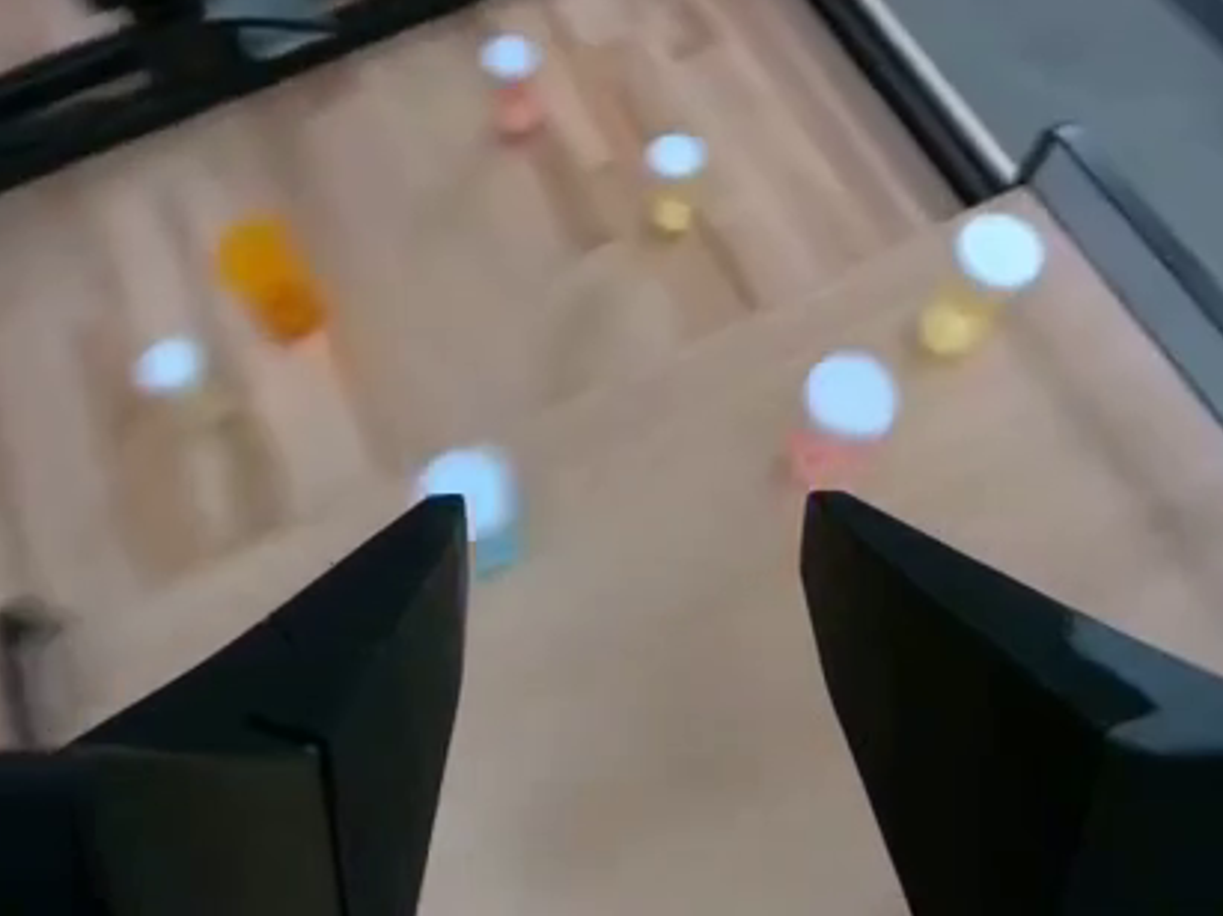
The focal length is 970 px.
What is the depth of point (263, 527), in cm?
49.7
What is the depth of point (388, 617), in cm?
7.3
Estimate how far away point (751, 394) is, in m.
0.354
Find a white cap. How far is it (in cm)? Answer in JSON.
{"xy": [852, 385], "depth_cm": 28.8}
